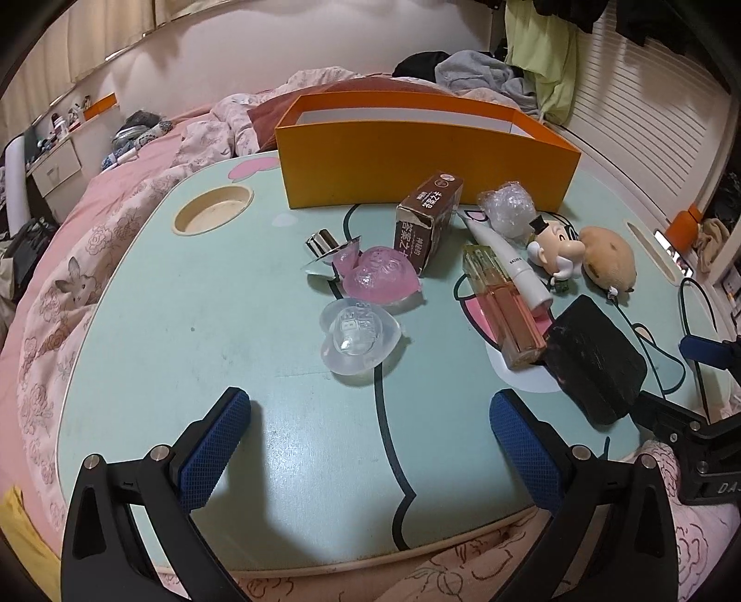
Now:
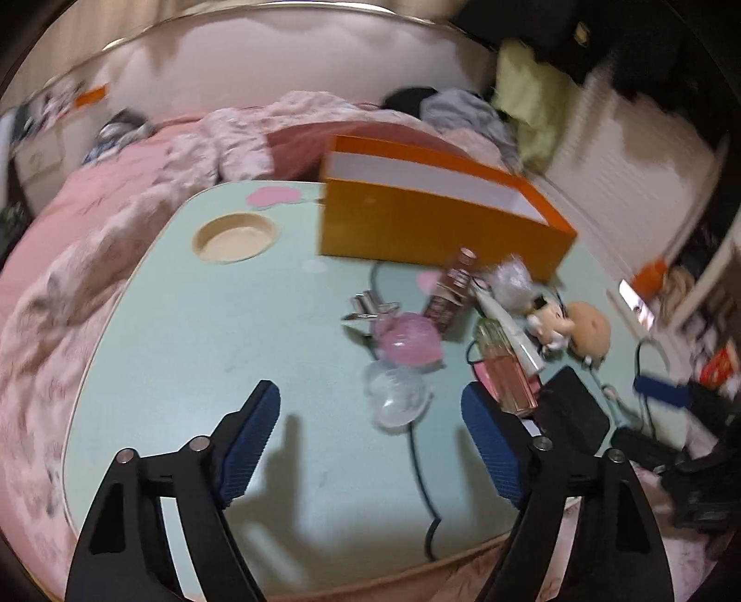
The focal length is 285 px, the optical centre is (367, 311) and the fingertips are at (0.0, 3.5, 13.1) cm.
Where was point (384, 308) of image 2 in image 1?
[343, 244]
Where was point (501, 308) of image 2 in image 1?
[498, 236]
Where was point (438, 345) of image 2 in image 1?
[413, 279]
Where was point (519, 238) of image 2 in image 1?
[509, 160]
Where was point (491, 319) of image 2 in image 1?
[481, 246]
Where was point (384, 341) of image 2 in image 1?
[348, 280]
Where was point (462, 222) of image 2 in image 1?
[440, 149]
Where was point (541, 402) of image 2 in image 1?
[553, 343]
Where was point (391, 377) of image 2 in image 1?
[349, 316]
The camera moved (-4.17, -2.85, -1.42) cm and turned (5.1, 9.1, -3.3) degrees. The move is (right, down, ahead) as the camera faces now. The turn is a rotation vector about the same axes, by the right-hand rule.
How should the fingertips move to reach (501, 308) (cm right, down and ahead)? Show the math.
Same point in image 1: (498, 236)
Lens distortion: noticeable, but triangulation still works here
With the camera's turn undone = (498, 236) rotated by (-5.1, -9.1, 3.3) degrees = (448, 272)
Disparity in x = 448 - 501 = -53 px
Pixels from centre = 448 - 367 = 81 px
Depth = (focal length * move right - pixels from centre * move ahead) / disparity = (285 * (-4.17) - 81 * (-1.42)) / (-53) = (-1188.45 - (-115.02)) / (-53) = -1073.43 / (-53) = 20.3 cm
Right of the camera: about 10.3 cm
Down from the camera: about -0.2 cm
Offset = (right, down, depth) - fingertips = (10.3, -0.2, 20.3) - (0.0, 3.5, 13.1) = (10.3, -3.7, 7.2) cm
Would closing now pinch that exact spot? no
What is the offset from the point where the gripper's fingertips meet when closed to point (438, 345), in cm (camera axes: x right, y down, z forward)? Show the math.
Same point in image 1: (413, 279)
Lens distortion: small
With the camera's turn undone = (413, 279) rotated by (-5.1, -9.1, 3.3) degrees = (368, 306)
Disparity in x = 368 - 438 = -70 px
Pixels from centre = 368 - 367 = 1 px
Depth = (focal length * move right - pixels from centre * move ahead) / disparity = (285 * (-4.17) - 1 * (-1.42)) / (-70) = (-1188.45 - (-1.42)) / (-70) = -1187.03 / (-70) = 17.0 cm
Right of the camera = (x - centre x) * depth / focal length = (438 - 367) * 17.0 / 285 = 4.2 cm
Down from the camera = (y - centre y) * depth / focal length = (345 - 311) * 17.0 / 285 = 2.0 cm
Offset = (right, down, depth) - fingertips = (4.2, 2.0, 17.0) - (0.0, 3.5, 13.1) = (4.2, -1.5, 3.9) cm
Would closing now pinch that exact spot? no
